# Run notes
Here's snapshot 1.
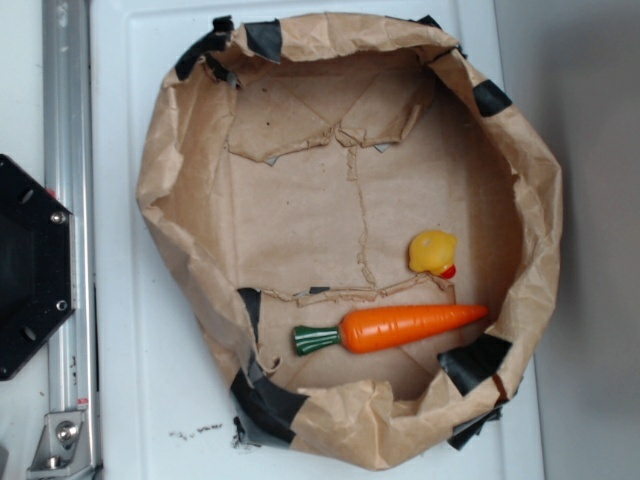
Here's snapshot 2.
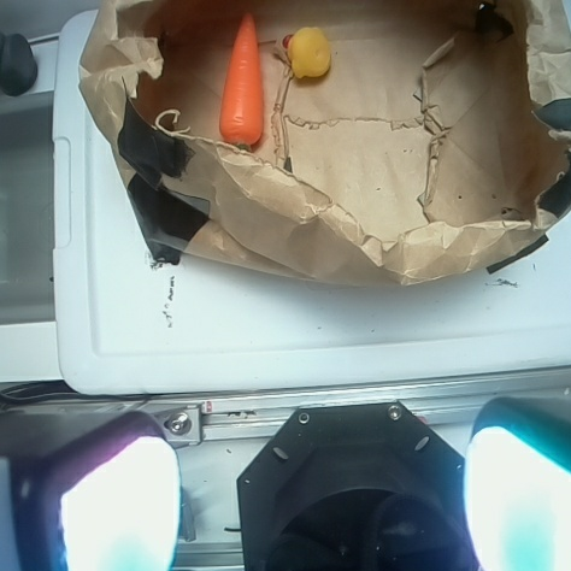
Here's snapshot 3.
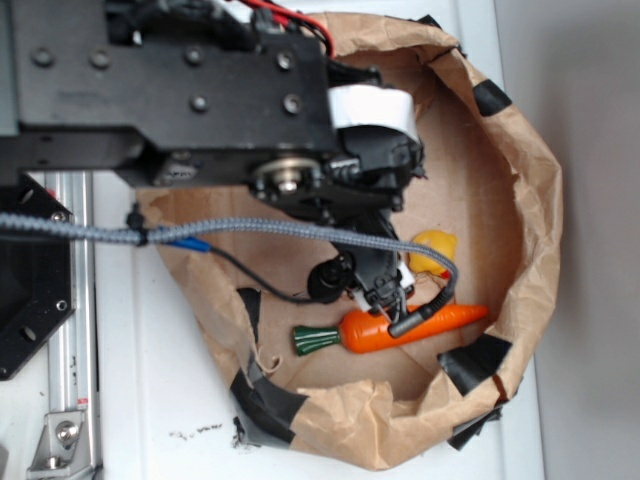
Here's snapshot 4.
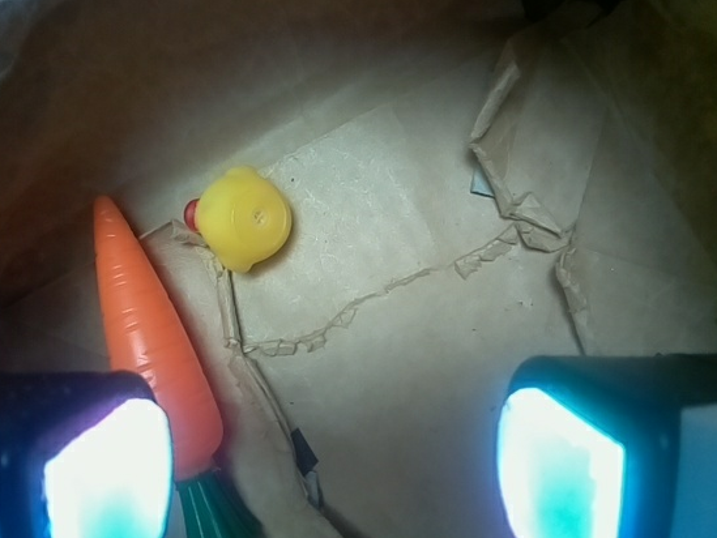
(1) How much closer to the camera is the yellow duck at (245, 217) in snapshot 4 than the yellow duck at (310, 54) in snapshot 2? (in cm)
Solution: 12.7 centimeters.
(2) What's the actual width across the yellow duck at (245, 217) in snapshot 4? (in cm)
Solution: 3.0 centimeters.
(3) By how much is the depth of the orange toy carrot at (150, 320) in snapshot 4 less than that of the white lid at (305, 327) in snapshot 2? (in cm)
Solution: 14.3 centimeters.
